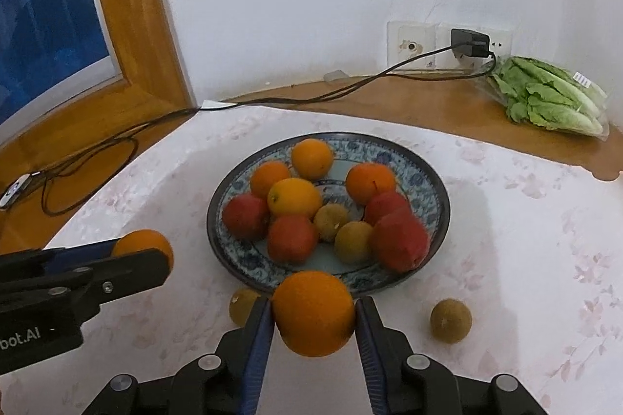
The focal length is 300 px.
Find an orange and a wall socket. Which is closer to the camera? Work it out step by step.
Orange: at (314, 311), depth ≈ 10.9 cm
Wall socket: at (408, 40), depth ≈ 40.9 cm
Depths: 10.9 < 40.9
Closer to the camera: orange
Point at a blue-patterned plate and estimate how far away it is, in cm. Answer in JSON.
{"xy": [246, 260], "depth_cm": 19.1}
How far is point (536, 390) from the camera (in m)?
0.115
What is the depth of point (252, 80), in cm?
43.3
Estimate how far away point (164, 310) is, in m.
0.179
